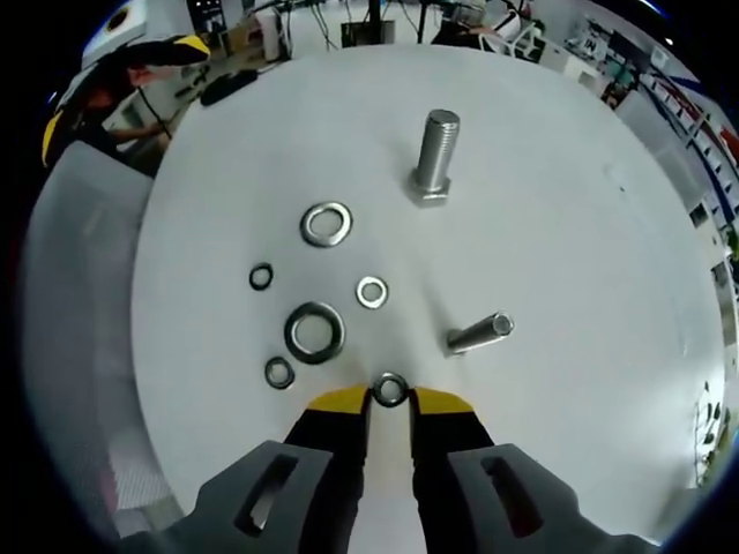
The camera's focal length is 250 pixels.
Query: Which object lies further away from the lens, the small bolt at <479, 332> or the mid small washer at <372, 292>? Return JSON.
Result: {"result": "mid small washer"}
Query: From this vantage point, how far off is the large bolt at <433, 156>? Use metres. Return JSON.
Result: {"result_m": 0.13}
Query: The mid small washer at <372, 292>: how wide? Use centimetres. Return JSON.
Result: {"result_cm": 2}
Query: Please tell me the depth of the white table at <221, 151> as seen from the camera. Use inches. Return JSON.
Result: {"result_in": 8}
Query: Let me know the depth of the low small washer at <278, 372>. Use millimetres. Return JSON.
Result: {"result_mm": 123}
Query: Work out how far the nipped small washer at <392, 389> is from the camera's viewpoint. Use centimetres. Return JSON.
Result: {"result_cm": 12}
